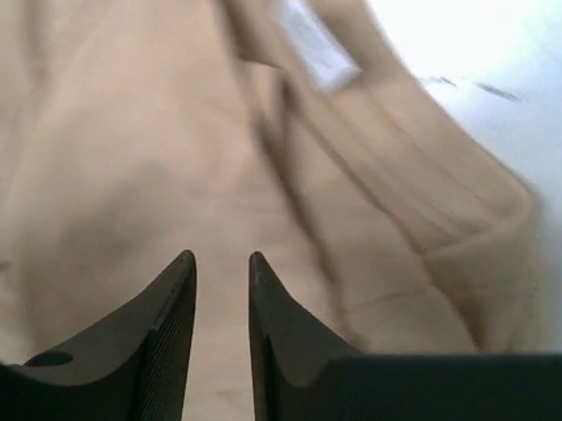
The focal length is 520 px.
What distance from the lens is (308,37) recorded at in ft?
0.558

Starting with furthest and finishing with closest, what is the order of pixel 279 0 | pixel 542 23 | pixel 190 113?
pixel 190 113 → pixel 279 0 → pixel 542 23

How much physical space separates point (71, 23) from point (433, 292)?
0.189 meters

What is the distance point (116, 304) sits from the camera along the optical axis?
270 millimetres

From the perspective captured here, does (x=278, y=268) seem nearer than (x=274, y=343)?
No

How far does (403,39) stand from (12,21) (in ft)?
0.609

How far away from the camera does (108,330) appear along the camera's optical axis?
0.088 m

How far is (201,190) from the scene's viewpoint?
222mm

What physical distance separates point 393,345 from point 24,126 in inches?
8.17

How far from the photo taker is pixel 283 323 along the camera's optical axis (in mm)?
94

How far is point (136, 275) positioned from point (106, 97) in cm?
8.8

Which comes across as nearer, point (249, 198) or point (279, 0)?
point (279, 0)

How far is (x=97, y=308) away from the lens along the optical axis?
0.913 feet

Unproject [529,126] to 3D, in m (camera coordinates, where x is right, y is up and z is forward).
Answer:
(0.075, 0.025, 0.162)

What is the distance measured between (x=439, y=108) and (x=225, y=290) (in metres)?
0.121

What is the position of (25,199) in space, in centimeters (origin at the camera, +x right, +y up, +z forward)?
(-14.1, 0.6, 27.7)

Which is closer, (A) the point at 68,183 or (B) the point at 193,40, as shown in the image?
(B) the point at 193,40

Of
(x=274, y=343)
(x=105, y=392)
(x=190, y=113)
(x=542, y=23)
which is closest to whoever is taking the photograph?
(x=105, y=392)

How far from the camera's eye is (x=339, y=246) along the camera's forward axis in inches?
7.95

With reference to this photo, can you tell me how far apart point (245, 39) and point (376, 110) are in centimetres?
5.6

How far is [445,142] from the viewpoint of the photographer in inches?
6.80

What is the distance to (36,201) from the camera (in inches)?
10.76

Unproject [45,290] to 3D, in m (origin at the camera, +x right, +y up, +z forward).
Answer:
(-0.138, -0.047, 0.295)
